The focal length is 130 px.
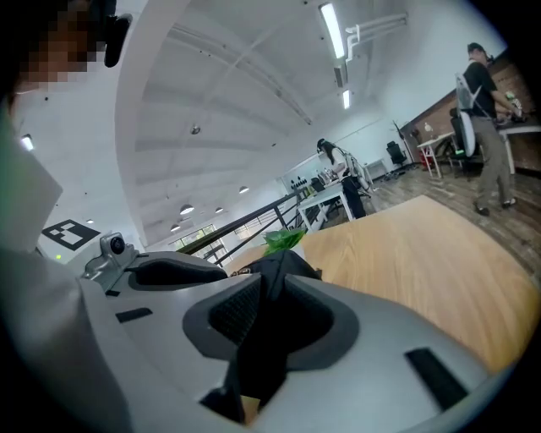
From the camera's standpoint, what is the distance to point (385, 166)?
371.4 centimetres

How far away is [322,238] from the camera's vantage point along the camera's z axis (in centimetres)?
56.3

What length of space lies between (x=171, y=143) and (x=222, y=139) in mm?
1602

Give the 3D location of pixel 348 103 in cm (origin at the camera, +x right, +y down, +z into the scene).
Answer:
(245.4, -349.4, 294.0)

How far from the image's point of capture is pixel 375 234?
1.169 feet

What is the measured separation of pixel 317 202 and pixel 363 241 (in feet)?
5.292

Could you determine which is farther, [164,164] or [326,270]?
[164,164]

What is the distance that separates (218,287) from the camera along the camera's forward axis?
0.074 m

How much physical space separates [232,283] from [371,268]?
12.99 inches

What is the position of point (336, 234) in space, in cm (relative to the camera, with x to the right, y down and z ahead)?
(28.0, 9.5, 51.8)

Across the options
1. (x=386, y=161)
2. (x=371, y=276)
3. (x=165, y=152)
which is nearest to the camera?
(x=371, y=276)

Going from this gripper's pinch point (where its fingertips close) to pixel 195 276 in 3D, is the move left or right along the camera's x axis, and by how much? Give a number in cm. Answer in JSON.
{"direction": "left", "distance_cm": 7.1}

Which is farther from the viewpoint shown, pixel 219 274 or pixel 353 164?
pixel 353 164

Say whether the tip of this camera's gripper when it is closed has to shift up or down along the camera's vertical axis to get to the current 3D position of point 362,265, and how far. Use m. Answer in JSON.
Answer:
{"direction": "down", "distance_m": 0.083}

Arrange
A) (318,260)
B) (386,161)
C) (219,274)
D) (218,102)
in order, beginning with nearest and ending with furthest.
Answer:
1. (219,274)
2. (318,260)
3. (218,102)
4. (386,161)

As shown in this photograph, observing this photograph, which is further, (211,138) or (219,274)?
(211,138)

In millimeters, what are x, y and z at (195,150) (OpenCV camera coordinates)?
(-2391, -1978, 3424)

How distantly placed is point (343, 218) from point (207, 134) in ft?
13.772

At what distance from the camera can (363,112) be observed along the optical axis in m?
3.446

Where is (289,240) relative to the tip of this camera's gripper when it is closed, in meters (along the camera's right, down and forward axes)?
(0.061, 0.031, 0.274)

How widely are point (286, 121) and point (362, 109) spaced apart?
304.5cm

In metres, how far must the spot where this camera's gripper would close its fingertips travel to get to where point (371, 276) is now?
0.281

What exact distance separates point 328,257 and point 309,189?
3.166 m

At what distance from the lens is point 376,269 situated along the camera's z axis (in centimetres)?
23.7

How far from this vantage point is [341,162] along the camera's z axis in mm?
1773

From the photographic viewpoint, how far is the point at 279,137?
5.231 metres

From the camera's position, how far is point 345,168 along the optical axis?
1.806 meters
